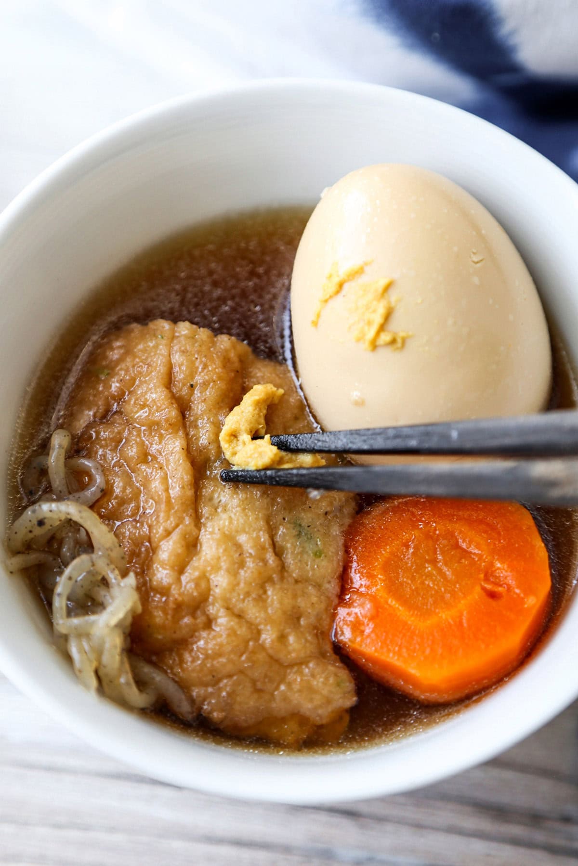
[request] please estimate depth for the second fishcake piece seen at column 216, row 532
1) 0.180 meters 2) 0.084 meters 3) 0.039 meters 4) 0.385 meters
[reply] 1)
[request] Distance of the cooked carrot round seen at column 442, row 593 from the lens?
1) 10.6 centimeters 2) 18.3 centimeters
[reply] 2)
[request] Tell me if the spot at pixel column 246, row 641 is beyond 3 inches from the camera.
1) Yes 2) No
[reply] 1)
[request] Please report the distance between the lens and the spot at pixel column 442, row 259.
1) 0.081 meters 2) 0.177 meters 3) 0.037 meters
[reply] 2)
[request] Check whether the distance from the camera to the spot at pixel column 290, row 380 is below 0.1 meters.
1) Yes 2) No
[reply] 2)
